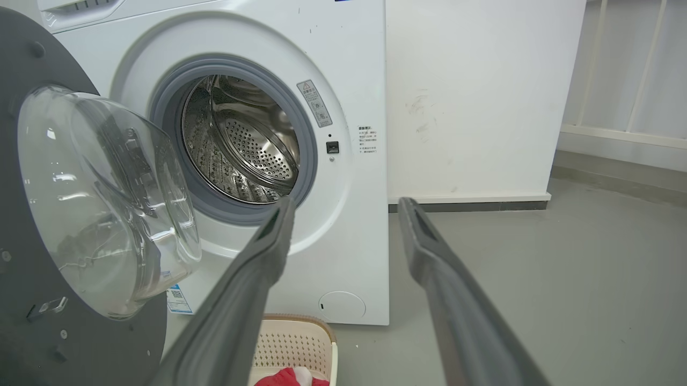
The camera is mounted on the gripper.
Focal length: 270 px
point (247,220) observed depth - 586 millimetres
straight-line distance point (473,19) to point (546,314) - 876 millimetres
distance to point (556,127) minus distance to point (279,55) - 500 millimetres
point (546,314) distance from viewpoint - 657 millimetres
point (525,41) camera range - 833 millimetres
